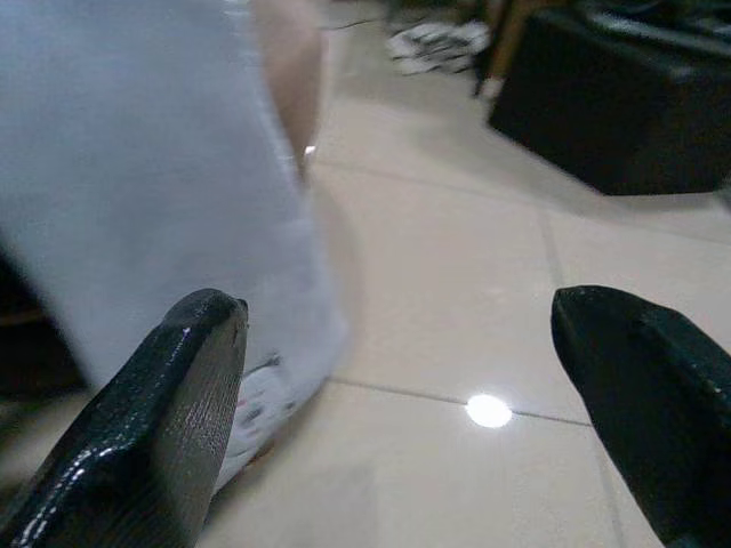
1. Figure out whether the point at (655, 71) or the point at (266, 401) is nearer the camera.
the point at (266, 401)
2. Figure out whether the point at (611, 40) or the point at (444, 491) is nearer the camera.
the point at (444, 491)
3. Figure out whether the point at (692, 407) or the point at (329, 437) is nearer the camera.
the point at (692, 407)
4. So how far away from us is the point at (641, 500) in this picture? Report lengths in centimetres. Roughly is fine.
approximately 8 centimeters
